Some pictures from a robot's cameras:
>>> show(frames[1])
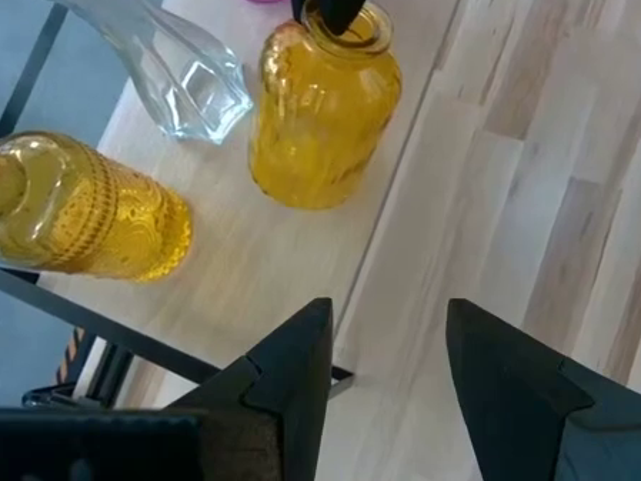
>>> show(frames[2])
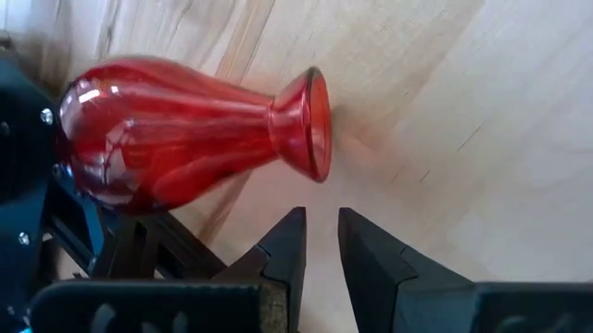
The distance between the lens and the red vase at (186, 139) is 10.8 cm.
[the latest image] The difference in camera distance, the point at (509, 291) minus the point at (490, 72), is -7.3 cm.
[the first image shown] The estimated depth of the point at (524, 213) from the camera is 38.5 cm.
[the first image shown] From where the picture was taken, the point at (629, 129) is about 37.5 cm away.
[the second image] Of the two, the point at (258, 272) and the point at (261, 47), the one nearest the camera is the point at (258, 272).
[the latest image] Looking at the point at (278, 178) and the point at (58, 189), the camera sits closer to the point at (278, 178).
